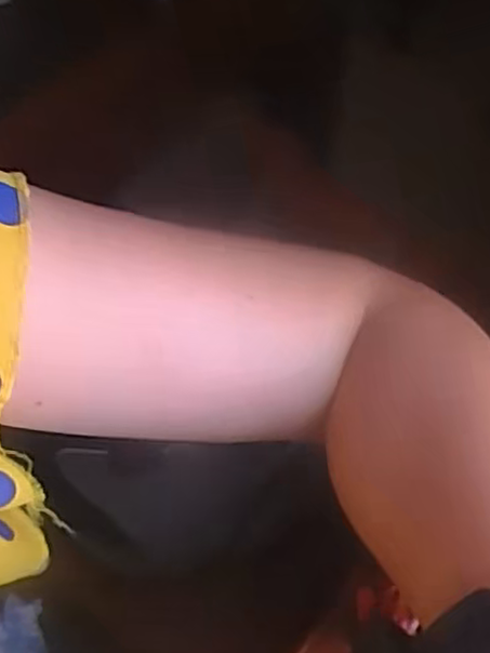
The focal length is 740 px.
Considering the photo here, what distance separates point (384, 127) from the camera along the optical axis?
204.3 centimetres

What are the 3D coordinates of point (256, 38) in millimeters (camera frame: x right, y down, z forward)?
(26, -606, 1558)

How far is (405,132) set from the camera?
204.0 cm

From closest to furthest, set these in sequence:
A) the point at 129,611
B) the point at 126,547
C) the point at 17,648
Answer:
1. the point at 17,648
2. the point at 126,547
3. the point at 129,611

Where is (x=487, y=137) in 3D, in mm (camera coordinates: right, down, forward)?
(667, -520, 2015)

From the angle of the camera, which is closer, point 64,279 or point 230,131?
point 64,279

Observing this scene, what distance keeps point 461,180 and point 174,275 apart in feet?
6.58

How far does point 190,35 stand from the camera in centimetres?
149.5

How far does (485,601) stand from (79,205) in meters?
0.18

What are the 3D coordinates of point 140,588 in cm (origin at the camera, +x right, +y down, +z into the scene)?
(-12.6, 31.7, 91.1)

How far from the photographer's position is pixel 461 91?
1.94m

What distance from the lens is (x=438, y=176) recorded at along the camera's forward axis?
2.10 m

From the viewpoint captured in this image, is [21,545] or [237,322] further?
[21,545]

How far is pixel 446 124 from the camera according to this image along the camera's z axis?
6.667ft

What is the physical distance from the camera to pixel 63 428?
11.19 inches

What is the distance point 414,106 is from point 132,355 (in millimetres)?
1889

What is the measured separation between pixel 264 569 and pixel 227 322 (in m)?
0.62

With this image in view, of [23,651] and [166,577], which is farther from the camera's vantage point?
[166,577]

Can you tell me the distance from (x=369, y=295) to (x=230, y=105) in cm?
121.0

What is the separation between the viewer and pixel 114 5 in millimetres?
1231

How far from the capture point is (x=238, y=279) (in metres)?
0.27

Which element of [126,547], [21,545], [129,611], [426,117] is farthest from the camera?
[426,117]

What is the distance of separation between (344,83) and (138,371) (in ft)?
6.06
